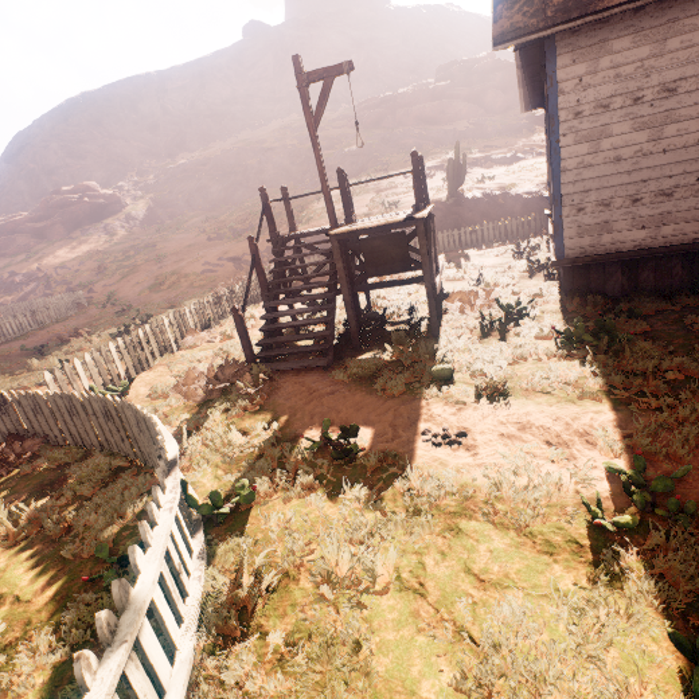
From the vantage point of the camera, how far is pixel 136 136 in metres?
60.6

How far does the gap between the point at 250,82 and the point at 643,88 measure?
227 feet

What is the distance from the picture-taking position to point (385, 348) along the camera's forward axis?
343 inches

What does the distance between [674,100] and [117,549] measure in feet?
34.3

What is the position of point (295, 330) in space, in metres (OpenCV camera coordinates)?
(-1.36, -0.49, 10.95)

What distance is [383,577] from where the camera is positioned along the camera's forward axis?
11.3 ft

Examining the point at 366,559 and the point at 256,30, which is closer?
the point at 366,559

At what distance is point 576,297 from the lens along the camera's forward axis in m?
8.49

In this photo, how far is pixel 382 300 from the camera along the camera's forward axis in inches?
485

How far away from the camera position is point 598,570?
3004 millimetres

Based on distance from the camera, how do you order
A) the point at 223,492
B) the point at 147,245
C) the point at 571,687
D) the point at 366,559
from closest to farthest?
1. the point at 571,687
2. the point at 366,559
3. the point at 223,492
4. the point at 147,245

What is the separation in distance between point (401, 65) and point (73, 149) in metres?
45.6

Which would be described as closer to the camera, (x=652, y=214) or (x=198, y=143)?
(x=652, y=214)

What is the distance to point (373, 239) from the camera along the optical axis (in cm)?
926

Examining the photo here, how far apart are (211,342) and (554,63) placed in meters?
10.1

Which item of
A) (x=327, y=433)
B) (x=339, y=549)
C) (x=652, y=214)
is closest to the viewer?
(x=339, y=549)

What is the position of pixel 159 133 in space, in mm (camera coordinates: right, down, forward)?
(-26005, -29608, 60446)

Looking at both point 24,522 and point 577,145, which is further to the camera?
point 577,145

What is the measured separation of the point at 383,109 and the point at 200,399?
44.6 m

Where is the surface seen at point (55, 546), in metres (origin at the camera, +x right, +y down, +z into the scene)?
(-3.23, 2.17, 4.87)

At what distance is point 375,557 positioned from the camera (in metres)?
3.33

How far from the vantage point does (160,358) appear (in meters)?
11.3

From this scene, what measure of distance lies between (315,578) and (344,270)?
603 centimetres
